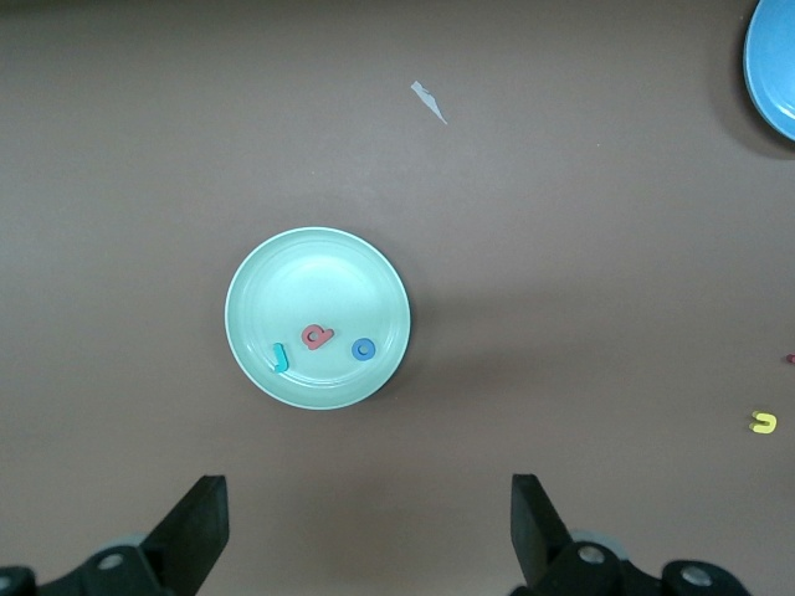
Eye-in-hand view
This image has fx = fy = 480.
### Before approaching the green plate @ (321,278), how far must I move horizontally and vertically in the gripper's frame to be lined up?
left by 7.8 centimeters, up by 5.7 centimeters

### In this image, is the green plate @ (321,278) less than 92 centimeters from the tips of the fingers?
yes

